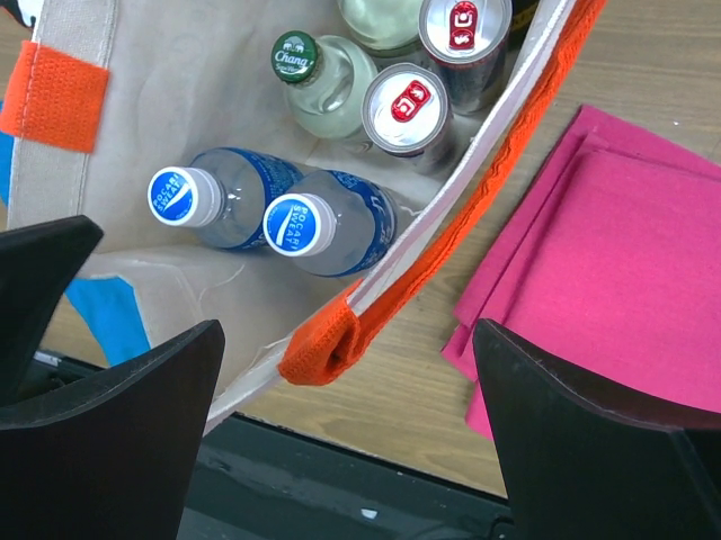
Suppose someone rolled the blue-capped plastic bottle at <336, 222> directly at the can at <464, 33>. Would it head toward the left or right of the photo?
right
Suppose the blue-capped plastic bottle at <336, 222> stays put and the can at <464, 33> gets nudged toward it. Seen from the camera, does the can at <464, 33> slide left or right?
left
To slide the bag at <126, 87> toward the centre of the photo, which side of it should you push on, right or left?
left
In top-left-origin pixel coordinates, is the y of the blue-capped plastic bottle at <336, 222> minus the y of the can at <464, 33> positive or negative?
positive
